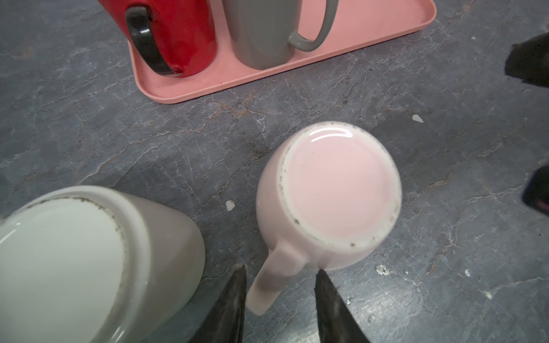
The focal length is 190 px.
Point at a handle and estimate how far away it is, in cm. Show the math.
Location: (284, 262)
Opposite edges: (260, 269), (283, 288)
Apparent span = √((283 - 260)² + (288 - 269)²) = 30 px
Real span ≈ 1.3 cm
Depth = focal length · real span / apparent span = 190 · 1.3 / 30 = 8.2 cm
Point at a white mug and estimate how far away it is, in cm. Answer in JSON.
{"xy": [123, 267], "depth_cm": 8.5}
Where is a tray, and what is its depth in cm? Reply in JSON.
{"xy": [370, 22], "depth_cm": 25.6}
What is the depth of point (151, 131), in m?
0.19
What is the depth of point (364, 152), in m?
0.09
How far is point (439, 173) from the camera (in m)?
0.20
